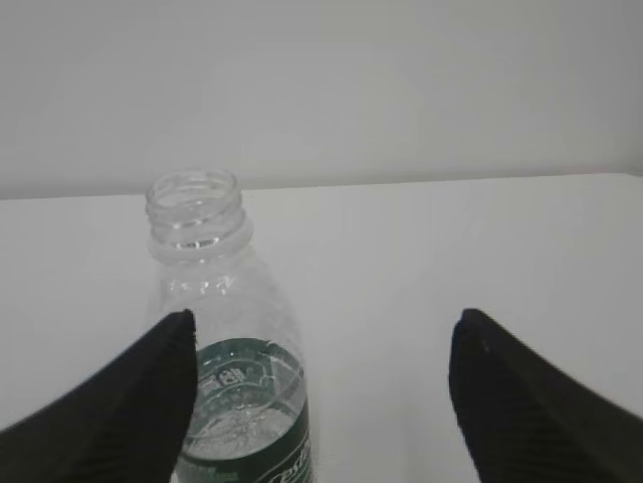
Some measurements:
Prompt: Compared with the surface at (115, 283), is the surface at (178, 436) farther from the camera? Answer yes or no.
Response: No.

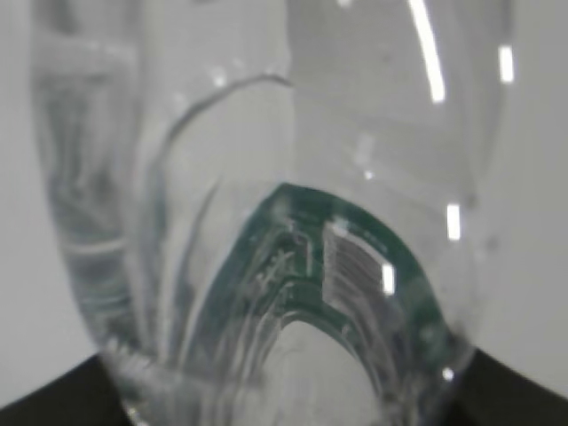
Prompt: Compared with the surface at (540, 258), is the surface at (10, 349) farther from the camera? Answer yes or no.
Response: Yes.

